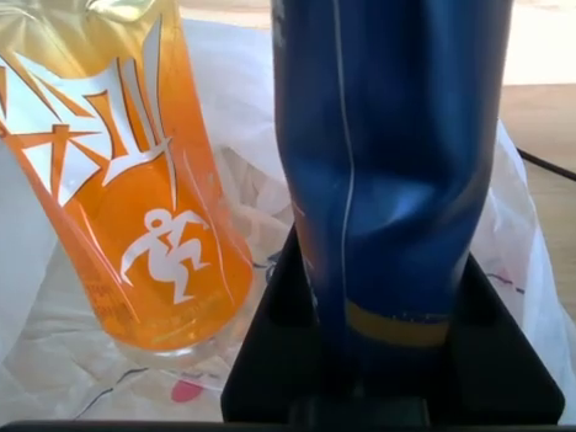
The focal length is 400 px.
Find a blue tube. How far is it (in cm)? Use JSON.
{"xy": [388, 65], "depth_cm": 4.5}
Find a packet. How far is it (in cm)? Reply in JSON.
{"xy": [68, 68], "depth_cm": 10.1}
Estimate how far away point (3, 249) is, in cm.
16.2
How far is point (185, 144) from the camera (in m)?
0.14
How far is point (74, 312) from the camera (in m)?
0.19
